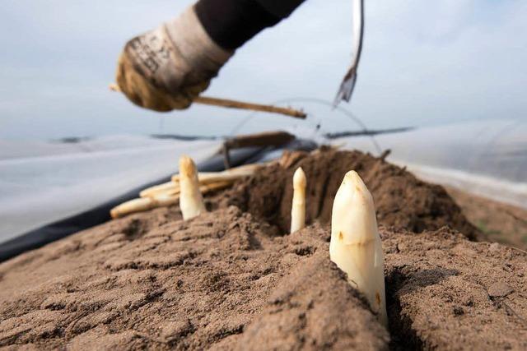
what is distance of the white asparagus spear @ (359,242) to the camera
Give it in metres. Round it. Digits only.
0.23
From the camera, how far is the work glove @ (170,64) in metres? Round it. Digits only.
0.51
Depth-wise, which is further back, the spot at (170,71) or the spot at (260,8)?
spot at (170,71)
